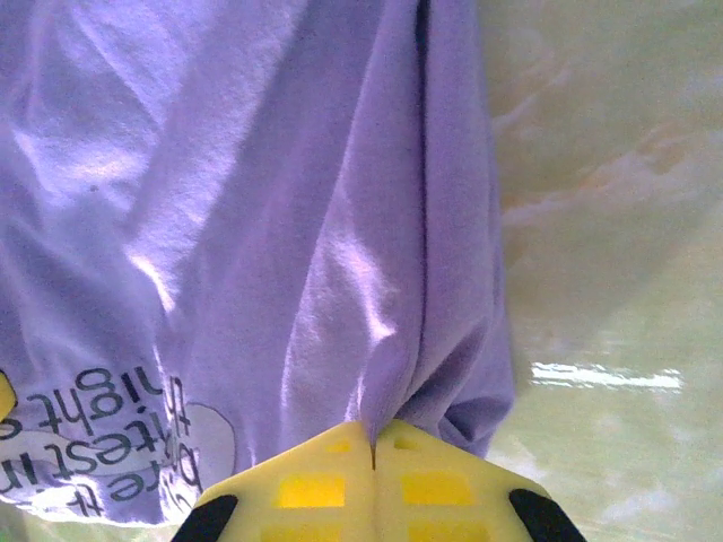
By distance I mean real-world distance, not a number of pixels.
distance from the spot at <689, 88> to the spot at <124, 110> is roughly 6 inches
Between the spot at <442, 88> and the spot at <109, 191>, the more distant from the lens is the spot at <109, 191>.
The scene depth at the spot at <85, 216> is 6 inches.
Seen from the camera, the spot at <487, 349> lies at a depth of 5 inches.
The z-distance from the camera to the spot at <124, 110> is 6 inches.
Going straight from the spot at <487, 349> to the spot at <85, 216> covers 6 inches.
